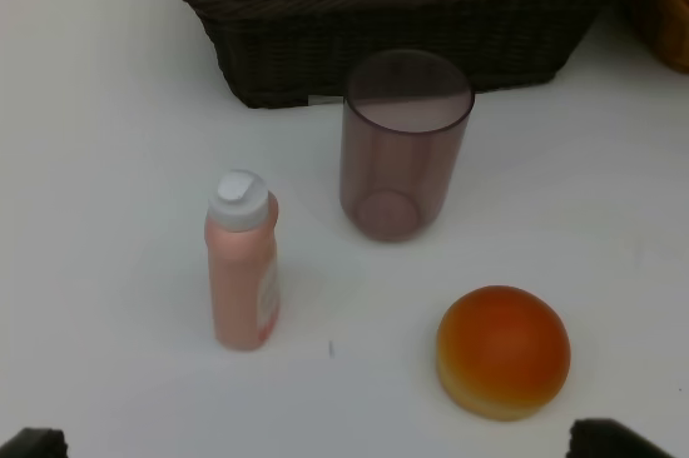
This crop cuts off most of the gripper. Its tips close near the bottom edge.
tool tip to the pink bottle at <243, 265> along axis: 22 centimeters
left or right from the fingertips to the pink bottle at <243, 265>: left
